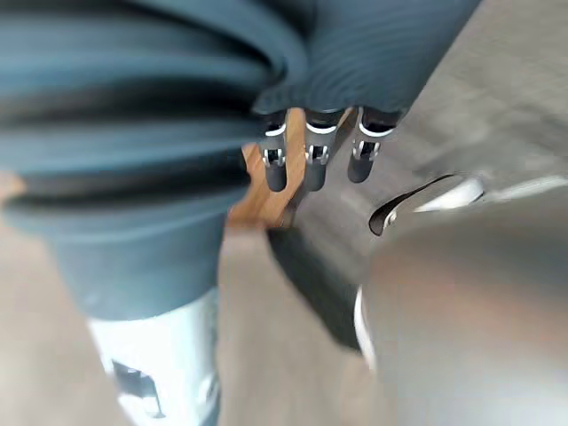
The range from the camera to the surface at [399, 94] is 8 cm.
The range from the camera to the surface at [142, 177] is 6 cm.
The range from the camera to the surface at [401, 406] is 10 cm.
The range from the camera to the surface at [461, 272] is 9 cm.
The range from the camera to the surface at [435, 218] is 11 cm.
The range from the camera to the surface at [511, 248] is 9 cm.
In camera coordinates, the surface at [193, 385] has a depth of 9 cm.
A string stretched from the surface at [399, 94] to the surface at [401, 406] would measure 11 cm.
